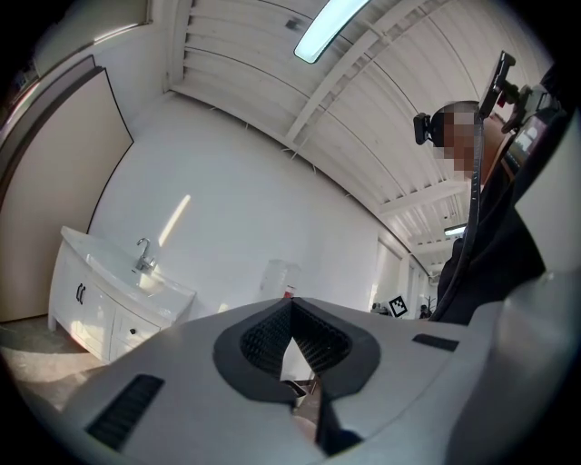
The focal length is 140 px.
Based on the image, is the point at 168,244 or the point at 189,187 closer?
the point at 168,244

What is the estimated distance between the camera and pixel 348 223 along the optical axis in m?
2.011

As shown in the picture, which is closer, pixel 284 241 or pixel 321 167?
pixel 284 241

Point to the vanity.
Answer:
[100, 299]

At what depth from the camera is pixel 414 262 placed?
3.105m

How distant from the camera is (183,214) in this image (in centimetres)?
106.7

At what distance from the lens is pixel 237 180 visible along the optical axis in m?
1.371

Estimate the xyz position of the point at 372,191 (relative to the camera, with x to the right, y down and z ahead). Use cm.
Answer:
(137.7, -67.1, 204.1)

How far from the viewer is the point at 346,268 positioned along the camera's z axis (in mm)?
1797

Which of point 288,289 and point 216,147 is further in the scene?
point 216,147

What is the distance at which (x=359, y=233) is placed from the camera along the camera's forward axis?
6.841 ft

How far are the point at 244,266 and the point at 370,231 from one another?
7.153ft

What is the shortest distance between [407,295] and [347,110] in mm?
4266

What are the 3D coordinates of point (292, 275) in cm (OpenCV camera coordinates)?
(2.1, 33.5, 100.9)

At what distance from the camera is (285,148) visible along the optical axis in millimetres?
1728

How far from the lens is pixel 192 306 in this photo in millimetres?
943

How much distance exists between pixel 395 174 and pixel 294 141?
148.9 cm

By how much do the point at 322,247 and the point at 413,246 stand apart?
3.012 metres
